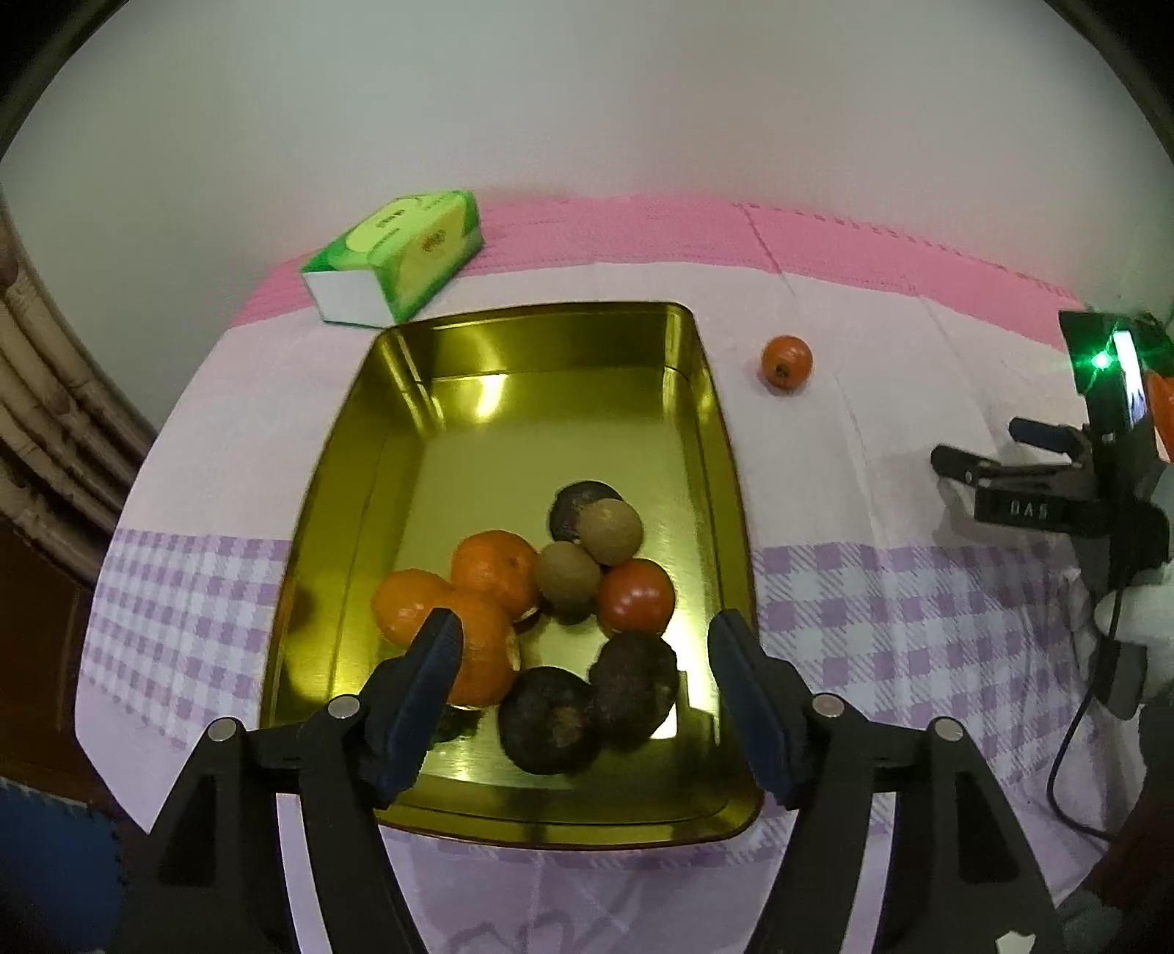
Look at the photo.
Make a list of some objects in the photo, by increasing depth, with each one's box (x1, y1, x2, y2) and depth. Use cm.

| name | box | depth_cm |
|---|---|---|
| red tomato | [596, 558, 676, 636] | 16.2 |
| red tomato | [761, 335, 813, 391] | 22.8 |
| gold metal tray | [262, 304, 760, 848] | 24.3 |
| green tissue pack | [302, 190, 484, 328] | 26.4 |

